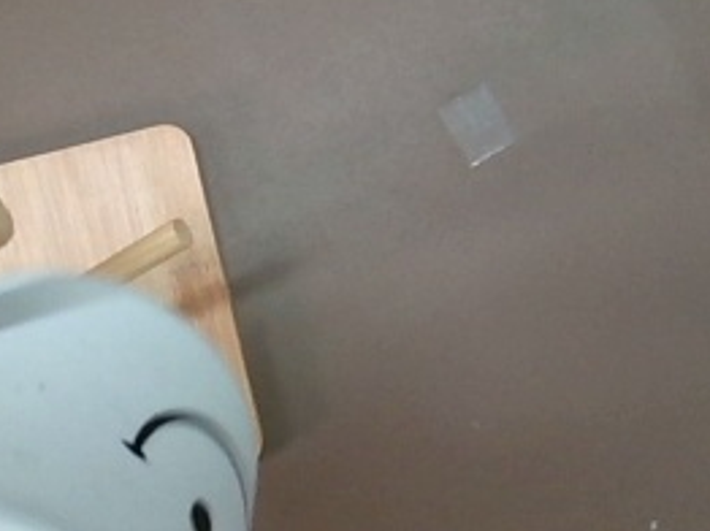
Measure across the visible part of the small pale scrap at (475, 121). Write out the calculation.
Physical size ≈ 3.0 cm
Edge pixels: (460, 95), (494, 153)
Size in the image = √((494 - 460)² + (153 - 95)²) = 67 px
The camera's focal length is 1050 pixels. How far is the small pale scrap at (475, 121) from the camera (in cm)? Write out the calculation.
Depth = focal length · physical size / size in the image = 1050 · 3.0 / 67 = 47.0 cm
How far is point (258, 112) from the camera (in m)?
0.471
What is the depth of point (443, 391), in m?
0.470
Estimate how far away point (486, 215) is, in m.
0.466
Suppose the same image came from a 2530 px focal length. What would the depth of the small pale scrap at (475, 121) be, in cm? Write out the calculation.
Depth = focal length · physical size / size in the image = 2530 · 3.0 / 67 = 113.3 cm
